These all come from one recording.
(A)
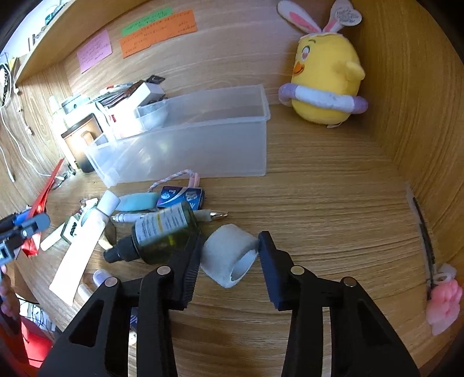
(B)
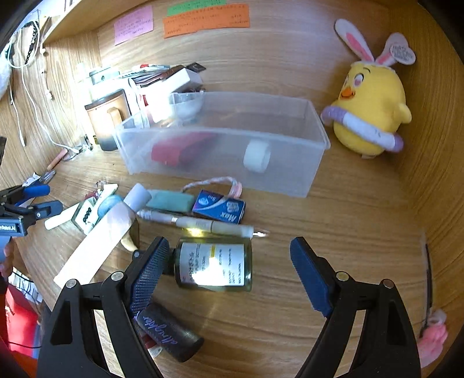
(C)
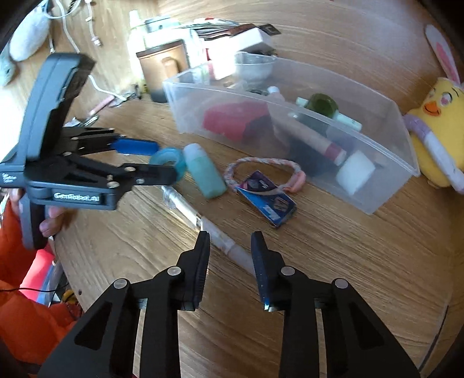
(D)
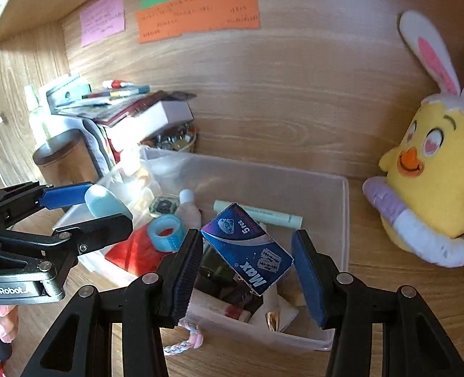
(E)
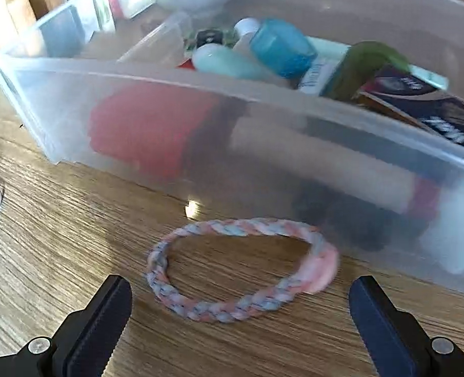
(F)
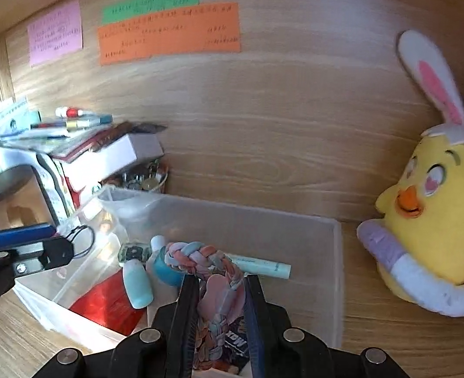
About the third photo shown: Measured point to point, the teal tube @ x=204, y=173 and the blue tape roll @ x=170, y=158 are 47 mm apart.
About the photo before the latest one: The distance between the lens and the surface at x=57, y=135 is 148 mm.
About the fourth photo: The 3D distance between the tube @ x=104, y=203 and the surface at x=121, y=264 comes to 73 mm.
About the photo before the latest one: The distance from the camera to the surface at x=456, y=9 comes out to 137 mm.
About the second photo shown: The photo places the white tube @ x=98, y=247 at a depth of 127 mm.
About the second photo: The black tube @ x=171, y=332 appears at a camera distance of 83 mm.
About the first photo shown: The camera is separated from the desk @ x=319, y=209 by 157 mm.
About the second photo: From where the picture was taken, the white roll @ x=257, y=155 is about 171 mm away.
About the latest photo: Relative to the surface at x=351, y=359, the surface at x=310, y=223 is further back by 173 mm.
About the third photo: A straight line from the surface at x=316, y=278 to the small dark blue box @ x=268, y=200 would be 74 mm long.
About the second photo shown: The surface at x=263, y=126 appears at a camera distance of 301 mm.
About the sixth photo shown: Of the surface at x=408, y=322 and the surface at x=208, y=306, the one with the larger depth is the surface at x=408, y=322.
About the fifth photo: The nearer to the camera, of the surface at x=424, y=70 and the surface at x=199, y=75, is the surface at x=199, y=75.
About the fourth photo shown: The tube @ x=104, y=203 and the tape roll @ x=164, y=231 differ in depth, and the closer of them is the tube.
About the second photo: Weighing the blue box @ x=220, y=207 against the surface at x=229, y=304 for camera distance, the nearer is the surface at x=229, y=304.
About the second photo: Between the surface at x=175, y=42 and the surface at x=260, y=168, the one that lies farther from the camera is the surface at x=175, y=42.
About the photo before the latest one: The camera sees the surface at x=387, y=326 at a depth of 76 mm.
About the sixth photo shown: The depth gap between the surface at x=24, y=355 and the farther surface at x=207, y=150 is 196 mm.
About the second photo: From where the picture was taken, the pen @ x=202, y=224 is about 164 mm away.
